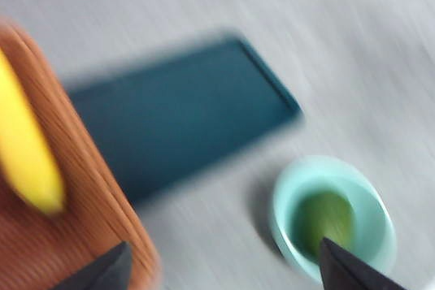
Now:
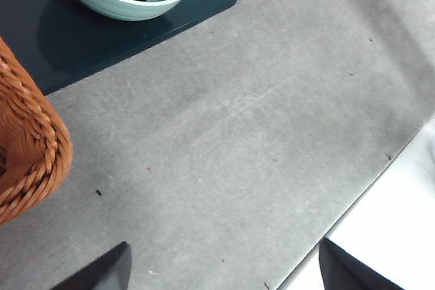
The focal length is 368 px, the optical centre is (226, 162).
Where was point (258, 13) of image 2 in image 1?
[317, 134]
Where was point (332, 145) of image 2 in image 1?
[392, 258]
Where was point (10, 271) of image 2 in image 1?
out of view
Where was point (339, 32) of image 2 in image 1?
[396, 145]
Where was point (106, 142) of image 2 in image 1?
[185, 256]
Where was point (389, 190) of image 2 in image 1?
out of view
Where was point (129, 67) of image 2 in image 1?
[206, 189]
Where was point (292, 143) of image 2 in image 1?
hidden
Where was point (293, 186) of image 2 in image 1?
out of view
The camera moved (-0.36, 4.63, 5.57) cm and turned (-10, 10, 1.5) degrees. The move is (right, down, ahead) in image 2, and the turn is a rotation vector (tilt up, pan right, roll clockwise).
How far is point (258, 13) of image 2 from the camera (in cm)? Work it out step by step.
Same point in image 1: (317, 134)
Lens distortion: small
With the camera's turn undone = (317, 134) rotated by (10, -10, -1.5) degrees = (251, 68)
Disparity in y = 68 - 13 = 55 px
Pixels from centre = 68 - 162 = -94 px
Depth = (focal length · move down - pixels from centre · move ahead) / disparity = (368 · 4.63 - (-94) · 5.57) / 55 = (1703.84 - (-523.58)) / 55 = 2227.42 / 55 = 40.5 cm
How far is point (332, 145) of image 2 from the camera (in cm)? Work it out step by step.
Same point in image 1: (392, 258)
Lens distortion: small
With the camera's turn undone = (392, 258) rotated by (10, -10, -1.5) degrees = (318, 185)
Disparity in y = 185 - 145 = 40 px
Pixels from centre = 185 - 162 = 23 px
Depth = (focal length · move down - pixels from centre · move ahead) / disparity = (368 · 4.63 - 23 · 5.57) / 40 = (1703.84 - 128.11) / 40 = 1575.73 / 40 = 39.4 cm
